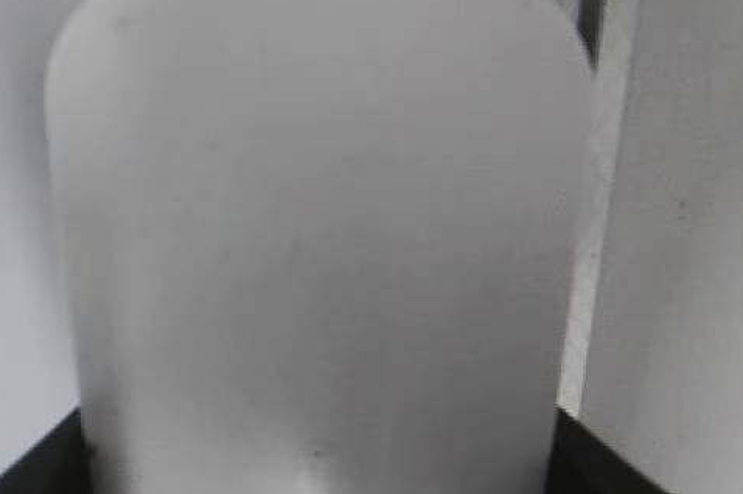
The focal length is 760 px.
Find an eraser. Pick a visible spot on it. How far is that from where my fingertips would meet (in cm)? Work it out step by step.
Where the fingertips would meet: at (313, 445), depth: about 12.1 cm
Eraser: at (317, 299), depth: about 9.2 cm
Forward = object depth - fingertip depth = 9.2 - 12.1 = -2.9 cm
Right of the fingertips: about 0.1 cm
Down from the fingertips: about -2.4 cm
Distance = sqrt(forward^2 + right^2 + down^2) = sqrt((-2.9)^2 + 0.1^2 + (-2.4)^2) = 3.8 cm
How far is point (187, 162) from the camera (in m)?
0.09
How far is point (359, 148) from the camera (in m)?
0.09
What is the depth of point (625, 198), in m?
0.12
